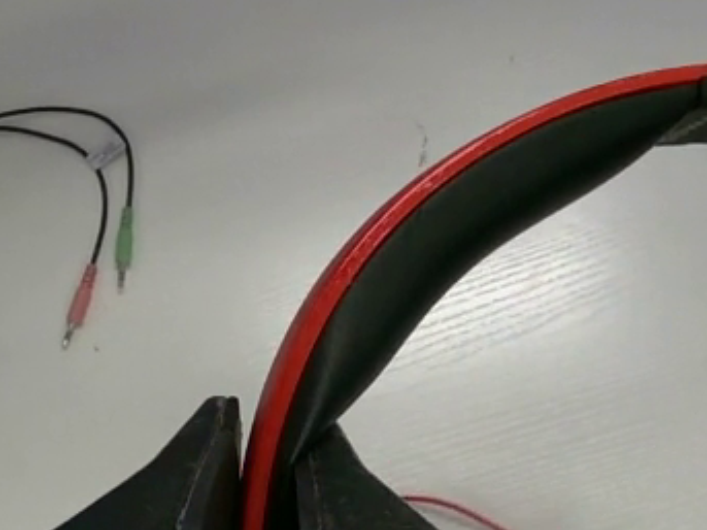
Input: What's the front-to-back distance from the surface at (x=495, y=157) to the surface at (x=299, y=143), relative to the camera, in centimeters? Tell me briefly.
Output: Close to 34.5cm.
Input: Q: distance between the surface at (x=495, y=157) and the surface at (x=271, y=48), in centimeters? Tell me briefly.
Output: roughly 38.5cm
Input: Based on this photo, what's the distance between the surface at (x=130, y=159) and the surface at (x=409, y=314), in centimeters? Tell me briefly.
Output: ~36.7cm
Input: From where this photo was taken, how far away is the surface at (x=409, y=314), in centimeters? Tell me briefly.
Output: 12.7cm or so.
Input: Give me the range from the camera to the surface at (x=271, y=48). Use centimeters. Tell me briefly.
Output: Looks like 48.7cm.
Input: From the surface at (x=357, y=434), how far is the surface at (x=141, y=283), in centimeters? Tell me briefly.
Output: Somewhere around 14.5cm.
